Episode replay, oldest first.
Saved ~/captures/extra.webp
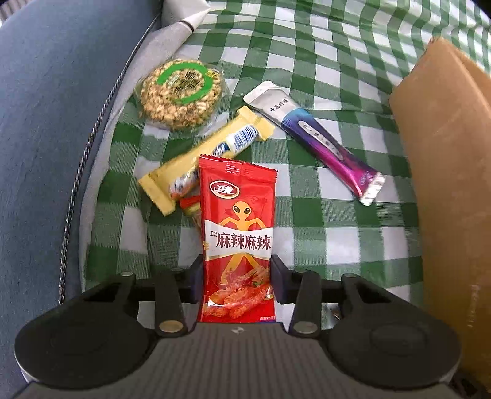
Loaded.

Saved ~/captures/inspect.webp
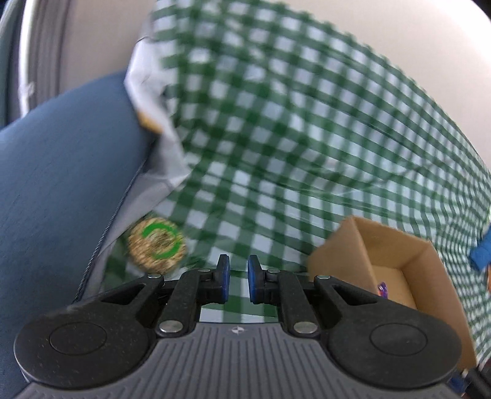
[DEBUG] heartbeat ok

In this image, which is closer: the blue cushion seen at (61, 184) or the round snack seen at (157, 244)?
the blue cushion
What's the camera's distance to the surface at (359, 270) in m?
0.261 m
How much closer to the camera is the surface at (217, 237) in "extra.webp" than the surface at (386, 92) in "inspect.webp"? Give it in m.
0.311 m
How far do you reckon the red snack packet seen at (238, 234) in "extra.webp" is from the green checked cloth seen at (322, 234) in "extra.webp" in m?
0.083 m
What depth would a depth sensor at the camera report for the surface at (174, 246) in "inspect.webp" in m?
0.302 m
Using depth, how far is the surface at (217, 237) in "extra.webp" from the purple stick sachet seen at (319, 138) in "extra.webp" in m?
0.137 m
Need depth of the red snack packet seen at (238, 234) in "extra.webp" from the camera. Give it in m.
0.141 m
